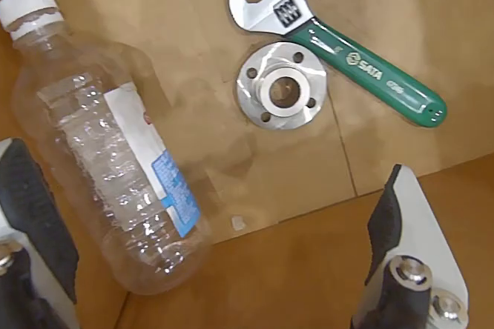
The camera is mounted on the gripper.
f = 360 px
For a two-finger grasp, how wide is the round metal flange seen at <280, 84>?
About 2.2 inches.
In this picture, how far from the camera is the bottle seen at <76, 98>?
About 7.0 inches.
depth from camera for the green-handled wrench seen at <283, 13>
About 8.2 inches.
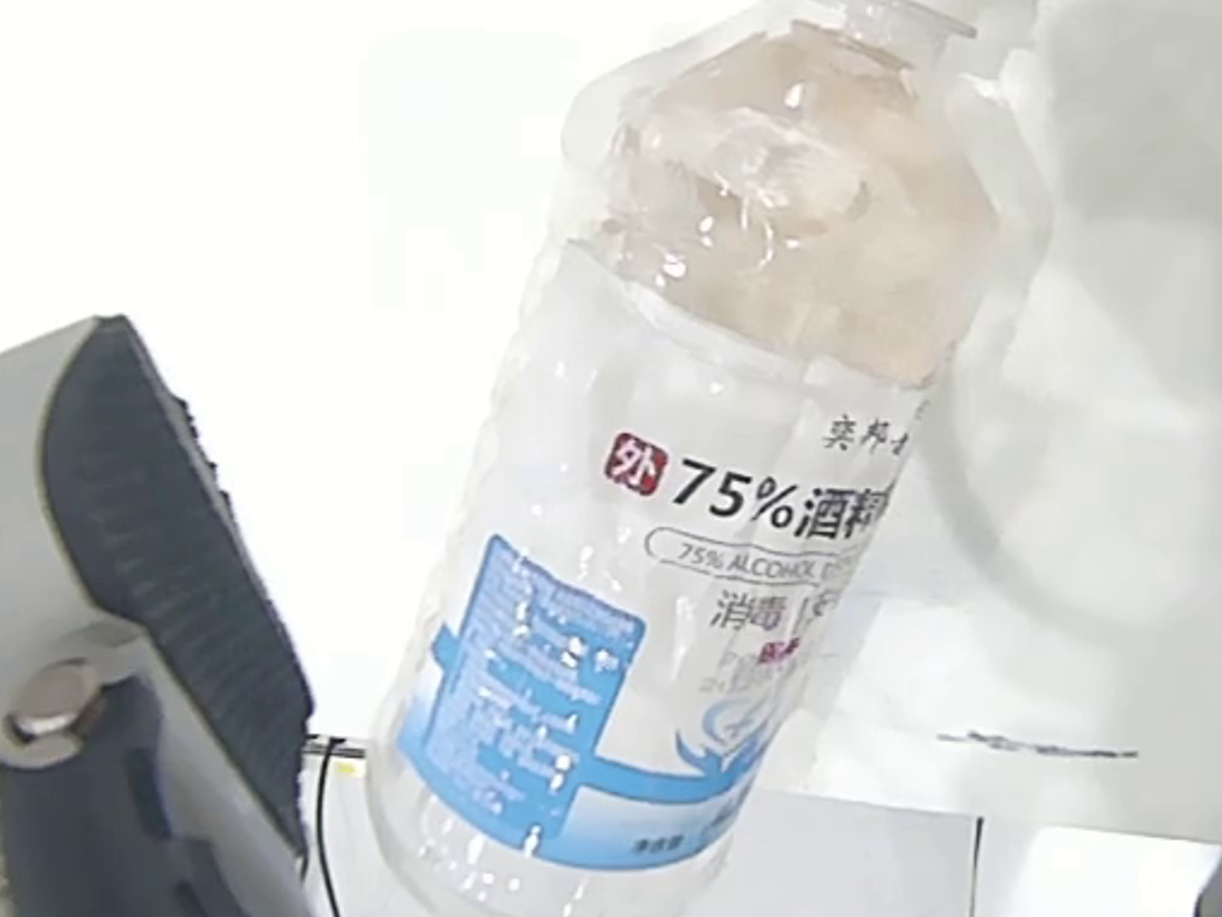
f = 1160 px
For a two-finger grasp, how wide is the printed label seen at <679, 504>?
About 2.0 inches.
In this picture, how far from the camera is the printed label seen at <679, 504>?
About 5.8 inches.
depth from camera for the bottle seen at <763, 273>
About 5.8 inches.
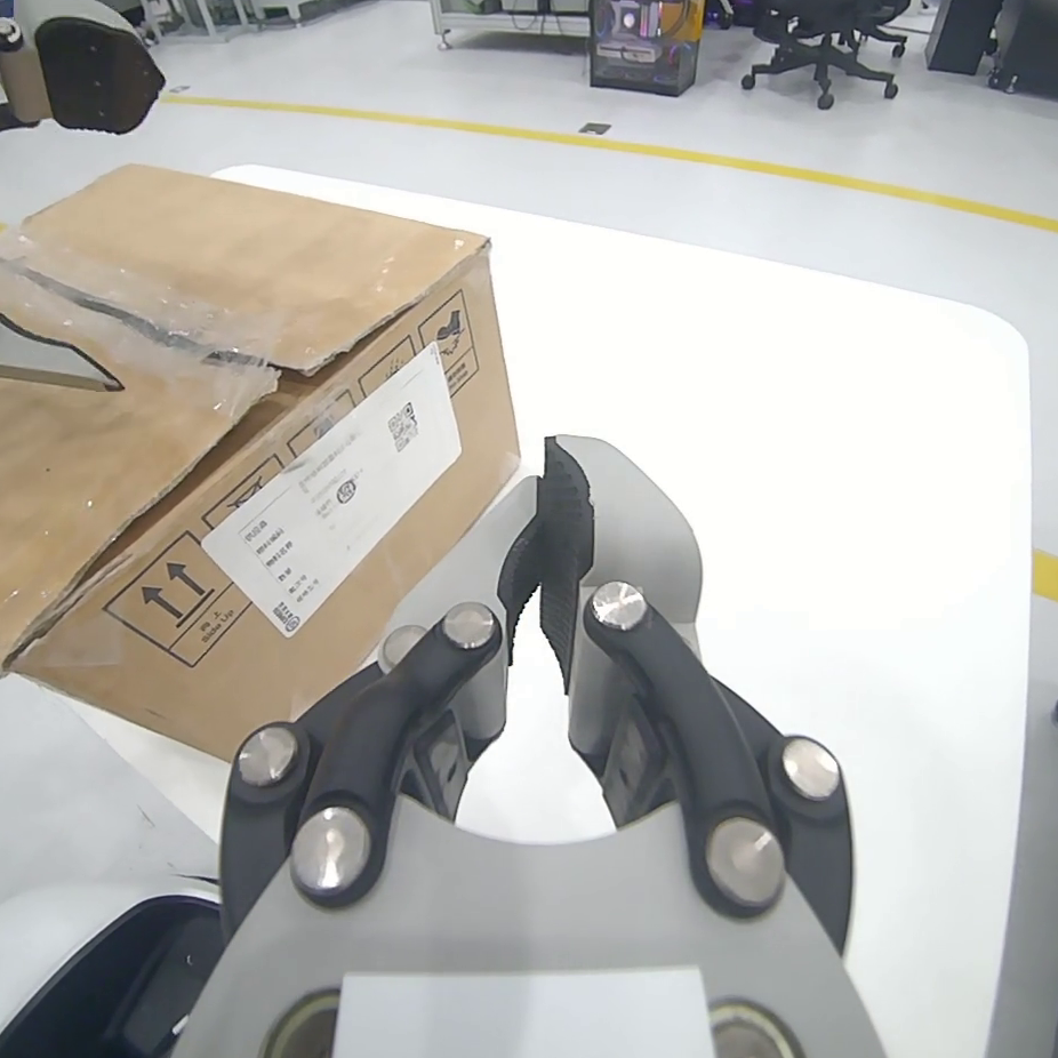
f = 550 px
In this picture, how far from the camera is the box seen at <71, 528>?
About 6.6 inches.
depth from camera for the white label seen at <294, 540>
About 8.8 inches.
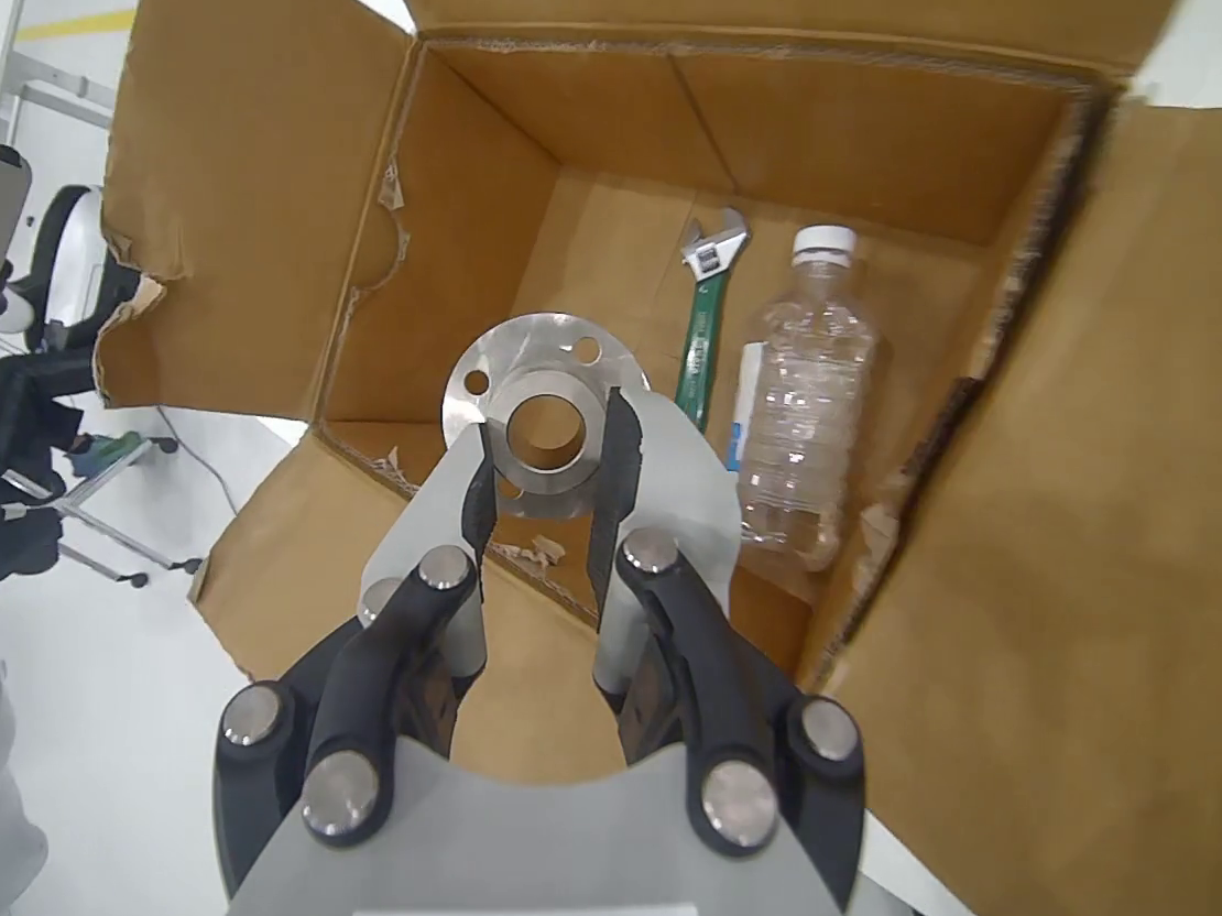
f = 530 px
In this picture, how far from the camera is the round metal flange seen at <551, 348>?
About 5.2 inches.
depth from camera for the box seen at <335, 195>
About 11.6 inches.
